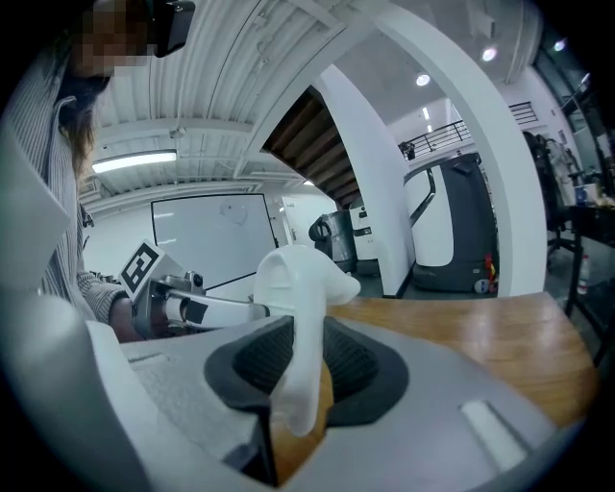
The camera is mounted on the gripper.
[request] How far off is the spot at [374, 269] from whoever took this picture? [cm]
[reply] The camera is 171.7 centimetres from the spot at [374, 269].
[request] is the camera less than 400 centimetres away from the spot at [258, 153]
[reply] Yep
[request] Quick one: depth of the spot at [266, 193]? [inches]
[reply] Estimated at 134.0 inches.
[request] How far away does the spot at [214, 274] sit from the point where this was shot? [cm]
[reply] 116.2 centimetres.
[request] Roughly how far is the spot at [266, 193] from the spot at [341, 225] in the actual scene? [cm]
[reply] Approximately 218.6 centimetres.
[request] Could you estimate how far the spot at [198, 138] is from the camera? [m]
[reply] The depth is 1.481 metres.
